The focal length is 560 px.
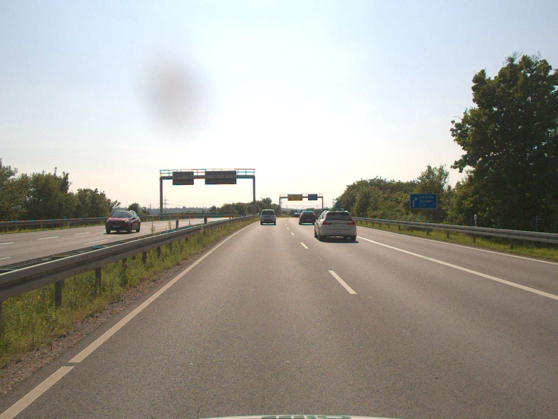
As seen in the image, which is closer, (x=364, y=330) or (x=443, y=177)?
(x=364, y=330)

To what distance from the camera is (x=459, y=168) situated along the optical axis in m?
31.4

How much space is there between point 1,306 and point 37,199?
49363mm

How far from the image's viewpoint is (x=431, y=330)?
284 inches

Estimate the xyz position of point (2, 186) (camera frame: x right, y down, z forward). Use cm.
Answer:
(-2228, -175, 4522)

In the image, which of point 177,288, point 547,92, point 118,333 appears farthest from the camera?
point 547,92

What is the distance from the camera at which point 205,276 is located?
1272cm

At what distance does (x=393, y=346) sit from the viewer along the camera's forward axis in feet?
20.7

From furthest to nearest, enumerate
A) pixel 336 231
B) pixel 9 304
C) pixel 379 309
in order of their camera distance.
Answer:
pixel 336 231 → pixel 379 309 → pixel 9 304

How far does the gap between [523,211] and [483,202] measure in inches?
103

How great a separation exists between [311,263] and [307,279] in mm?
3561

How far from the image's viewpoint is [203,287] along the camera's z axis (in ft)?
35.4

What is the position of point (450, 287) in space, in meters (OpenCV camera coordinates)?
(3.39, 1.47, 11.15)

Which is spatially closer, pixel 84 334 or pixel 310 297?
pixel 84 334

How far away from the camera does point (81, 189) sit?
65.1 meters

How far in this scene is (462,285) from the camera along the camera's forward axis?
11.4 m

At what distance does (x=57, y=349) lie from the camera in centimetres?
616

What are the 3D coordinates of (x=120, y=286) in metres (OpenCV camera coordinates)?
(-2.86, 1.32, 10.13)

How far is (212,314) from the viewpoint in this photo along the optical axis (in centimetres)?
822

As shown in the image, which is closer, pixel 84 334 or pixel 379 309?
pixel 84 334

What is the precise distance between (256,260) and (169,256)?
8.42 ft

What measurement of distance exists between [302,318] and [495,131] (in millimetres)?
22607

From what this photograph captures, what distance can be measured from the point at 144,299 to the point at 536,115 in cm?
2455
